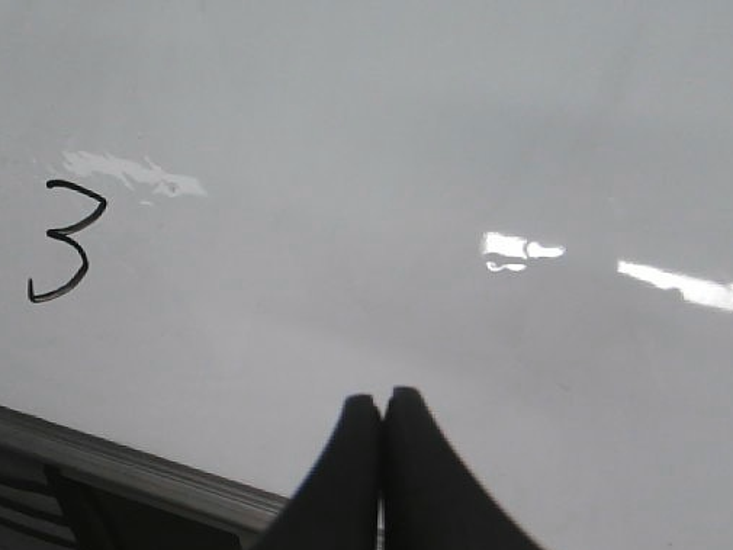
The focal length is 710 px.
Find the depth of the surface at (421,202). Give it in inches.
12.0
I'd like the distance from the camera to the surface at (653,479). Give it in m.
0.292
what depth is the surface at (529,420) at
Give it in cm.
30.4
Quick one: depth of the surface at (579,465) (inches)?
11.8
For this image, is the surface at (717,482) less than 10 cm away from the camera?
No.
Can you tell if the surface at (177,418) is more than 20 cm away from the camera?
Yes.
